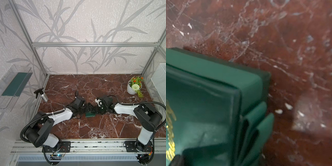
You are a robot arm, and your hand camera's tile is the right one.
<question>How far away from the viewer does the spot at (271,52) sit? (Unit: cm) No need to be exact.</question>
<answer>Roughly 9 cm from the viewpoint.</answer>
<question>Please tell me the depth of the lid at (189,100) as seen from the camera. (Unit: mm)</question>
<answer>78 mm.</answer>
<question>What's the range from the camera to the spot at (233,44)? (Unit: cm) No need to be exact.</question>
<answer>Approximately 10 cm.</answer>
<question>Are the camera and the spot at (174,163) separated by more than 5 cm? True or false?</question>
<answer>true</answer>
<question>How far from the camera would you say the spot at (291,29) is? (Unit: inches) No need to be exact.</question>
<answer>Looks like 3 in.</answer>
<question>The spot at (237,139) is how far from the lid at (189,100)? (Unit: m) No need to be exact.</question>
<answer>The distance is about 0.03 m.</answer>
